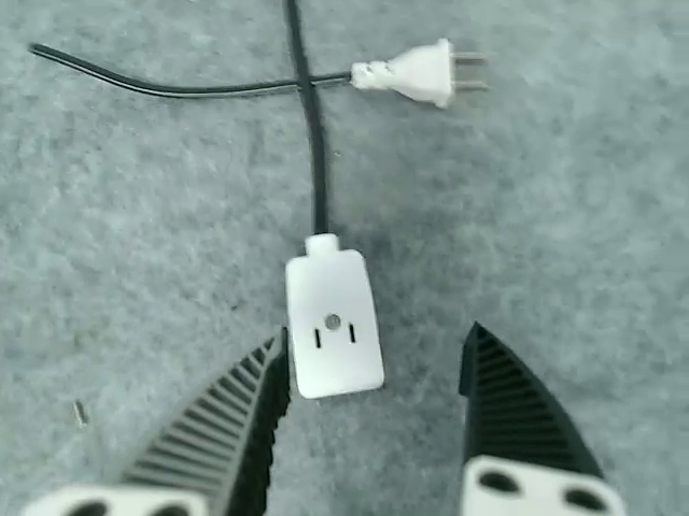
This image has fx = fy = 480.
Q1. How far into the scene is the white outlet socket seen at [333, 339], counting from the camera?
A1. 6.6 inches.

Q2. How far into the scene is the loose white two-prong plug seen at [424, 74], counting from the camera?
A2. 7.5 inches.

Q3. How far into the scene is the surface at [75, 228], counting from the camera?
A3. 7.7 inches.

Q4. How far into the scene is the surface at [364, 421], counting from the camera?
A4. 7.3 inches.

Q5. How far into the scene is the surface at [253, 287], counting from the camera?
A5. 7.6 inches.

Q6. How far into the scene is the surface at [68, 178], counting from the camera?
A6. 7.8 inches.

